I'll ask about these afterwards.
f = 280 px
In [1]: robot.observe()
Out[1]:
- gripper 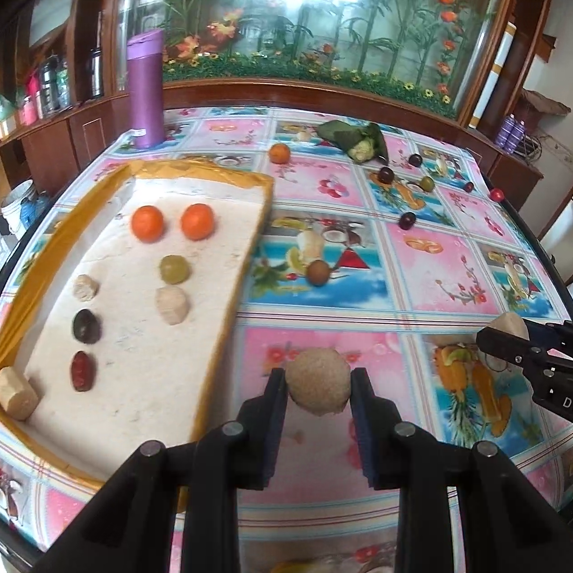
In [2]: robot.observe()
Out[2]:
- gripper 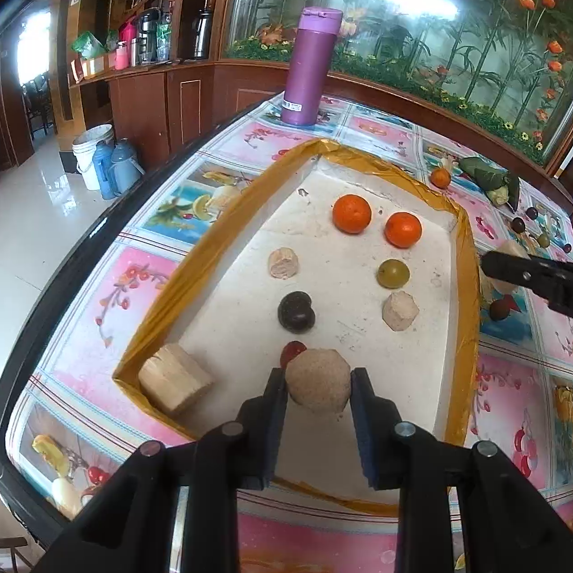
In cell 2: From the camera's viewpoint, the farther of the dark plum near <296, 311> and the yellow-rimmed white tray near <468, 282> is the yellow-rimmed white tray.
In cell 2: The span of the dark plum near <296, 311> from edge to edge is 2.3 centimetres.
